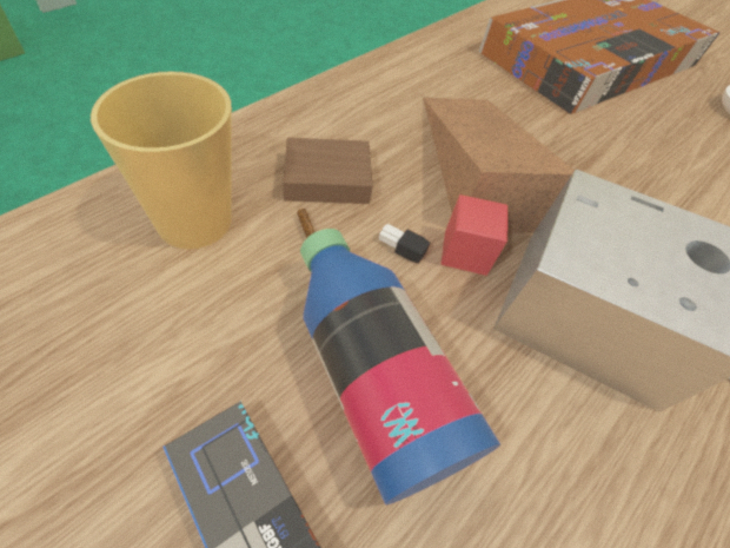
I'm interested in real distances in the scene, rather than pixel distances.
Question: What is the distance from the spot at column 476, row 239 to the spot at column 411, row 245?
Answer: 4 cm

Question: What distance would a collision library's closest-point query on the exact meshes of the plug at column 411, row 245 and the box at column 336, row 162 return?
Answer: 3 cm

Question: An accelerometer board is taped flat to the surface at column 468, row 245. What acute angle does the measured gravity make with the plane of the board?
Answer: 0°

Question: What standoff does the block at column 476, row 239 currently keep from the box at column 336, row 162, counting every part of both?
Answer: 6 cm

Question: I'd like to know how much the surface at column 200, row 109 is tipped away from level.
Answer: 83°

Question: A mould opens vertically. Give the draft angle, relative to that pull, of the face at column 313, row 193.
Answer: 0°

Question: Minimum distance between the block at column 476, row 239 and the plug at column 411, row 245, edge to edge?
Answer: 1 cm

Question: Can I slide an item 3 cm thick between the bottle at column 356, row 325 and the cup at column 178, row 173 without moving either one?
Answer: yes

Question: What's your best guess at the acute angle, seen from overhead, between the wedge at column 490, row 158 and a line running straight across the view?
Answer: 86°

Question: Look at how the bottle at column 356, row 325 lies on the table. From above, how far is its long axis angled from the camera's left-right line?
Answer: 64°

